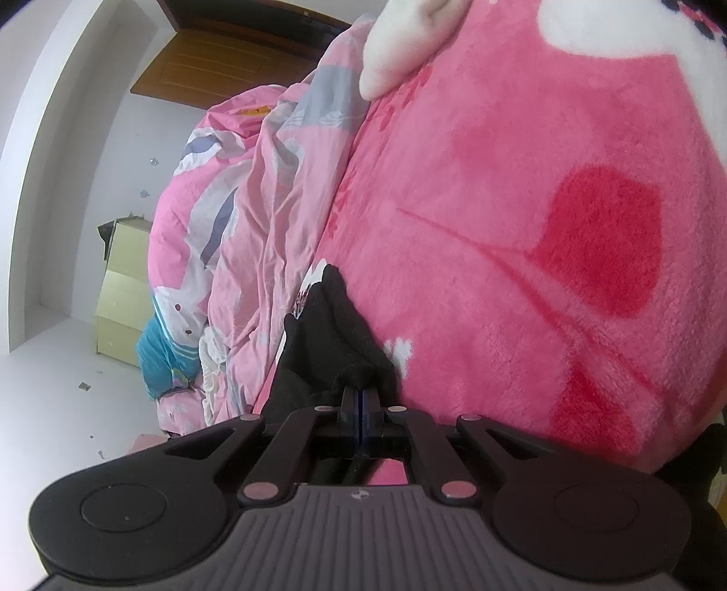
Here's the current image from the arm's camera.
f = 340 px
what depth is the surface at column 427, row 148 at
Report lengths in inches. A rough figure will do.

9 in

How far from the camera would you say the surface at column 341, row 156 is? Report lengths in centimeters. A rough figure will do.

52 cm

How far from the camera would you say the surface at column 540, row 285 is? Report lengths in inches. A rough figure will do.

4 in

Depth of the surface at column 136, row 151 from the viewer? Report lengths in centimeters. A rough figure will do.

206 cm

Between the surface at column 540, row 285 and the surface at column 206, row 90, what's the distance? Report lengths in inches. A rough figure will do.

102 in

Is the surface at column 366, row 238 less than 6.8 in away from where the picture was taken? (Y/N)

N

